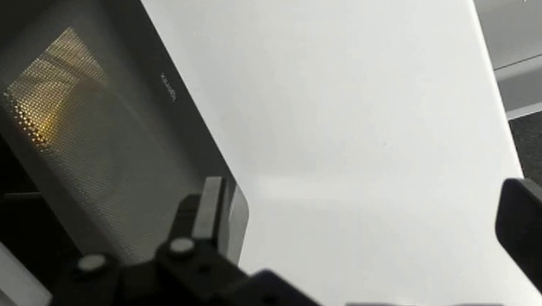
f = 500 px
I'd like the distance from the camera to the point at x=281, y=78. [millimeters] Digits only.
456

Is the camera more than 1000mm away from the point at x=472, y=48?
No.

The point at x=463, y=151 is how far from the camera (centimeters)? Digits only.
48.4

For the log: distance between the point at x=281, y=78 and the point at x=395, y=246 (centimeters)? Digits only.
25.9

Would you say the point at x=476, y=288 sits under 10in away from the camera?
No.

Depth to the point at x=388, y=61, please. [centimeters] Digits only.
43.0

